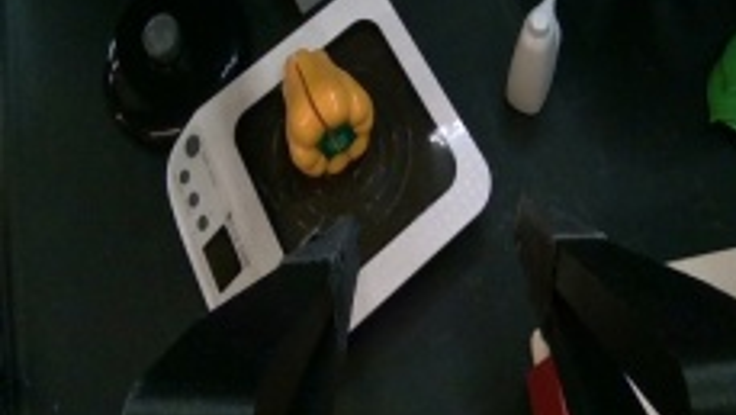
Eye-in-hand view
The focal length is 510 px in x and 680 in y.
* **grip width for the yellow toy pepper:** 5 cm.
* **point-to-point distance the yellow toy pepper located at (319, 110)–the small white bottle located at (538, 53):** 14 cm.
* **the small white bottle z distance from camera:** 31 cm.
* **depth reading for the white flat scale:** 32 cm.
